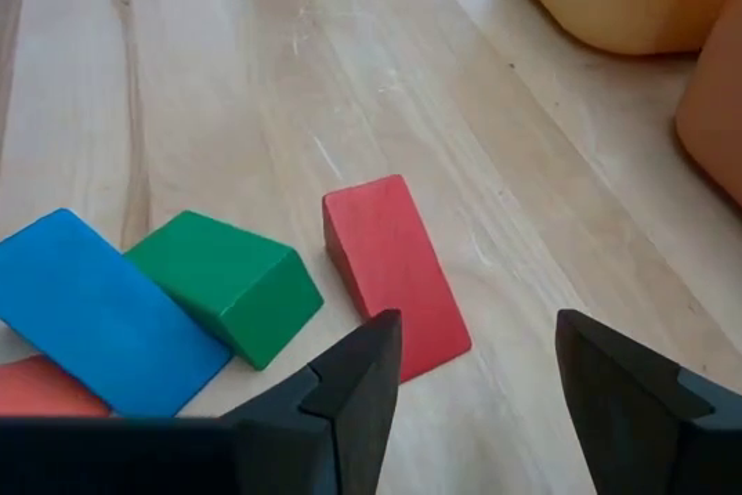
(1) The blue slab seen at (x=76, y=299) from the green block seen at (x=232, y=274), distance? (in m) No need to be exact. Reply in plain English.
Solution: The segment joining the blue slab seen at (x=76, y=299) and the green block seen at (x=232, y=274) has a length of 0.04 meters.
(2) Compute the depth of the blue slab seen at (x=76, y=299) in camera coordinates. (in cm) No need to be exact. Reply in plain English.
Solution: In this image, the depth of the blue slab seen at (x=76, y=299) is roughly 12 centimeters.
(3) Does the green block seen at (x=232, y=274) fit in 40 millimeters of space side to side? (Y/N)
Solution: Y
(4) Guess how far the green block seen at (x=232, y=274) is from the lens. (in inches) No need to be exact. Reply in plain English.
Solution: The distance between the lens and the green block seen at (x=232, y=274) is 5 inches.
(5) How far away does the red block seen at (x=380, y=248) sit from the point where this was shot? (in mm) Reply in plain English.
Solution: The distance between the lens and the red block seen at (x=380, y=248) is 147 millimeters.
